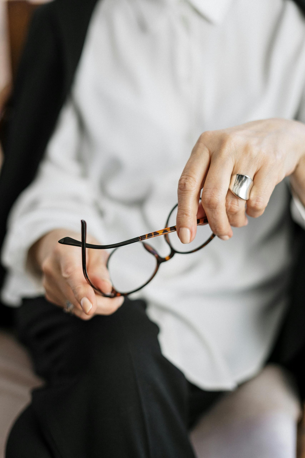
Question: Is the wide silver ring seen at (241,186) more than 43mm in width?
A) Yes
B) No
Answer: B

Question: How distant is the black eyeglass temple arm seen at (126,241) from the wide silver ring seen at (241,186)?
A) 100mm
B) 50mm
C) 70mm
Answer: A

